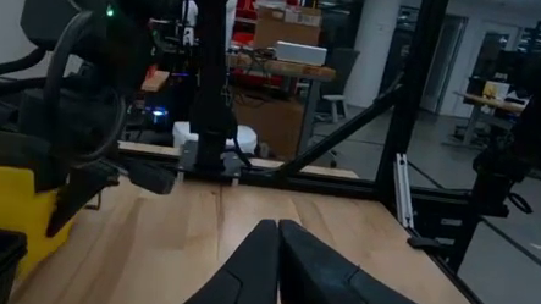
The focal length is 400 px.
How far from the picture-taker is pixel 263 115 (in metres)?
2.386

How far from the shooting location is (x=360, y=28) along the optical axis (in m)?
4.908

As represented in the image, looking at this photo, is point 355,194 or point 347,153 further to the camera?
point 347,153

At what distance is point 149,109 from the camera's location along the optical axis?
3154mm

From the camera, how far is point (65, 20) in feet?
0.931

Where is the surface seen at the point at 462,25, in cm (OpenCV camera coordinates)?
(231.0, -153.0, 498.8)

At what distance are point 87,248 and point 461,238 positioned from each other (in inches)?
28.53

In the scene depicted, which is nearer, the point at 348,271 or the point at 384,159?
the point at 348,271

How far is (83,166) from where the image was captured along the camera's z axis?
0.339 metres

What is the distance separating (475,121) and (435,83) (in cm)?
111.0

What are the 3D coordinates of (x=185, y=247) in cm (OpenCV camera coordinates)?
(-12.1, 13.5, 54.7)

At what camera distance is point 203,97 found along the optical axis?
71.4 centimetres

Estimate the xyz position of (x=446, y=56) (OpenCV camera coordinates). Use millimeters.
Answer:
(2170, -1174, 5087)

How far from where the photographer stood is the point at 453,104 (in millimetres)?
5179

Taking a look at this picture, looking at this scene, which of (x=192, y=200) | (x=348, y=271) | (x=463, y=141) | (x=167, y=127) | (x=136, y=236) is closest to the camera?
(x=348, y=271)

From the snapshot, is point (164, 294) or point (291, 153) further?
point (291, 153)

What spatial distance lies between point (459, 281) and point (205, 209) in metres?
0.406

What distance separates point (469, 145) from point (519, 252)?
2032 millimetres

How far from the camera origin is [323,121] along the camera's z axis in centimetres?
347.8

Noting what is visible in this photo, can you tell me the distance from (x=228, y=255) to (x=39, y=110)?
32.7cm

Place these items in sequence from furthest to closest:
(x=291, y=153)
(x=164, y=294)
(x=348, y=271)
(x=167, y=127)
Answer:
(x=167, y=127), (x=291, y=153), (x=164, y=294), (x=348, y=271)

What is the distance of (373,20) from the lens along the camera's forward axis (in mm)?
4869

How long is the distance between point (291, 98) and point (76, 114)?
2270mm
